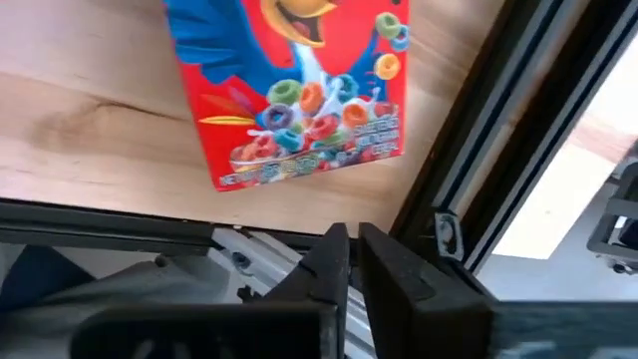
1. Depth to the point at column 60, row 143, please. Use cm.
Close to 12 centimetres.
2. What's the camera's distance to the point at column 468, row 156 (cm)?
Around 17 centimetres.
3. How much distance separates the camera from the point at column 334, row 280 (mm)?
The camera is 66 millimetres from the point at column 334, row 280.
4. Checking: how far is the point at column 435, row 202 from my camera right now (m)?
0.18 metres.
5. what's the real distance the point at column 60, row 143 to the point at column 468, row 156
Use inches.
Somewhere around 7 inches.
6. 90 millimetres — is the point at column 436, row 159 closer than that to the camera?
No
